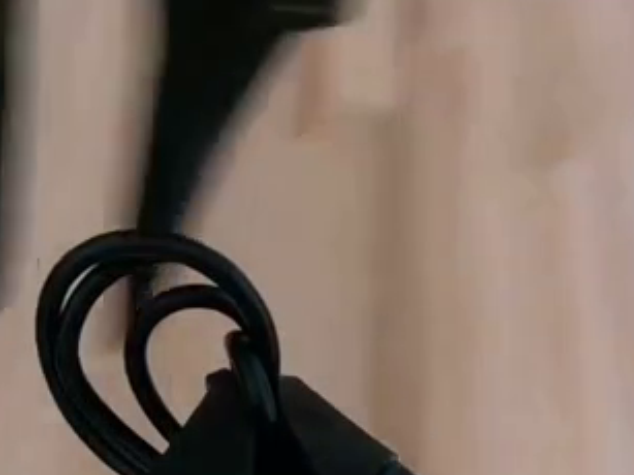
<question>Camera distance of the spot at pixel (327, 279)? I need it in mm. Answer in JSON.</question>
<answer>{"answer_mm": 376}</answer>
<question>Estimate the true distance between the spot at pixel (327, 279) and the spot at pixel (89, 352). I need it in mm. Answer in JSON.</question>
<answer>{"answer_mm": 135}</answer>
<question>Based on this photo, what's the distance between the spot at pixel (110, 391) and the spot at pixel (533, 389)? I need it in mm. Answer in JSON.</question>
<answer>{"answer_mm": 227}</answer>
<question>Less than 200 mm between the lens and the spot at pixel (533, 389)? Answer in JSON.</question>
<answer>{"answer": false}</answer>
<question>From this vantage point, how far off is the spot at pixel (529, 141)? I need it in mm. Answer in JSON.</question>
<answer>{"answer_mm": 450}</answer>
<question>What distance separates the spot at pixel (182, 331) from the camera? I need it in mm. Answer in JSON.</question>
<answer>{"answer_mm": 342}</answer>
